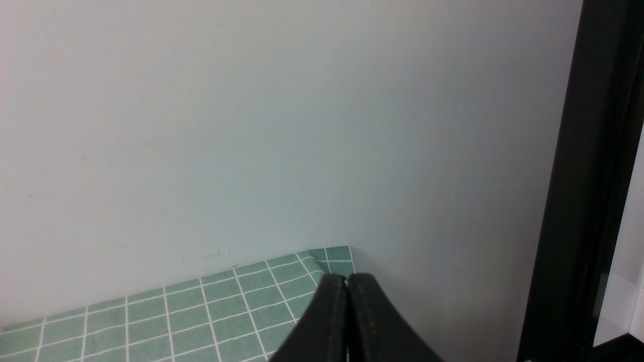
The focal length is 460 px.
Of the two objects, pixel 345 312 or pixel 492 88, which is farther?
pixel 492 88

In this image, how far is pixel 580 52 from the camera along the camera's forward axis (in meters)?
0.323

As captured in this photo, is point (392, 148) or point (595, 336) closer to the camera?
point (595, 336)

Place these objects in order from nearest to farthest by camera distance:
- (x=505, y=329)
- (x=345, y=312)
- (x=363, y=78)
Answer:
(x=345, y=312) < (x=363, y=78) < (x=505, y=329)

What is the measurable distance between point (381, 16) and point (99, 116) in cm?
35.5

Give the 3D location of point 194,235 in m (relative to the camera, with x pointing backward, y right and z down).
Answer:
(-0.602, -0.180, 0.061)

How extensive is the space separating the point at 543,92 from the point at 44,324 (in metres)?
0.779

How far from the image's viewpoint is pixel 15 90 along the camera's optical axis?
0.461 meters

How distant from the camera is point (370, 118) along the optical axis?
0.631 metres

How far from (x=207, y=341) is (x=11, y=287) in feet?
0.799

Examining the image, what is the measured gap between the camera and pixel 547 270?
38.2 cm

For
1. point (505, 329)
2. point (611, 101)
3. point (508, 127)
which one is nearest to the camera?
point (611, 101)

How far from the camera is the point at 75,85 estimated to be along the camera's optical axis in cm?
48.0

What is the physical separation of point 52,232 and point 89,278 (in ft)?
0.254

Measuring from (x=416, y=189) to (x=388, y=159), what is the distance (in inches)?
3.15

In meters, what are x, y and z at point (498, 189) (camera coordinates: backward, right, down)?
(-0.776, 0.283, 0.000)

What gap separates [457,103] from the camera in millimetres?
677

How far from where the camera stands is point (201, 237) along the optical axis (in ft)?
1.987

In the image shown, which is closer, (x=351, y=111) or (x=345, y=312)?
(x=345, y=312)

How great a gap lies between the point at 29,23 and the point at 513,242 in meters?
0.789

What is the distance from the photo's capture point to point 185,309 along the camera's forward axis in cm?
57.7

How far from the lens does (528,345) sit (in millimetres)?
421

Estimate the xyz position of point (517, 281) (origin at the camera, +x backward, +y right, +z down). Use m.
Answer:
(-0.896, 0.363, 0.181)
